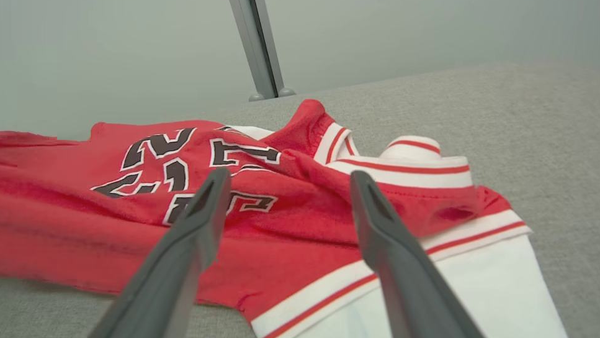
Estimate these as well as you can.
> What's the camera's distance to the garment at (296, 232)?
~186 millimetres
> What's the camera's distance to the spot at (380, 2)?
~568 millimetres
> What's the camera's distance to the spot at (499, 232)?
~177 millimetres
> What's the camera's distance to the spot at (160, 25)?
~609 millimetres
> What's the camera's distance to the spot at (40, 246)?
~195 millimetres
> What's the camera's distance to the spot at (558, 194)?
~197 millimetres
